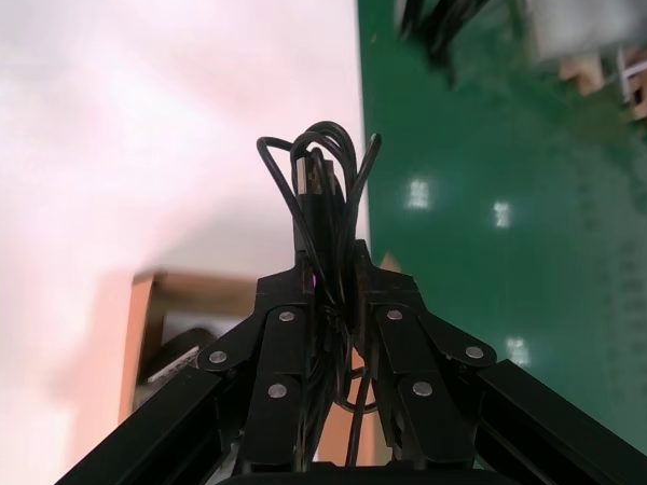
1. Can you measure the surface at (599, 352) to the surface at (164, 81)? Answer in a sentence.
The estimated distance from the surface at (164, 81) to the surface at (599, 352) is 2409 millimeters.
2. Are the camera and the surface at (164, 81) less than 750 millimeters apart? True or false?
True
3. how far the surface at (478, 66) from the surface at (528, 415)
Answer in a sentence.
From the surface at (478, 66) to the surface at (528, 415) it is 2327 millimeters.
4. Guess how far the surface at (508, 441) is from the lens. Answer in a sentence.
The depth at the surface at (508, 441) is 92 millimeters.
5. If I'm looking through this camera, how far away is the surface at (478, 66)? Answer in a sentence.
The camera is separated from the surface at (478, 66) by 2160 millimeters.
6. what depth is the surface at (528, 415) at
Answer in a sentence.
Along the camera's viewing axis, the surface at (528, 415) is 86 millimeters out.
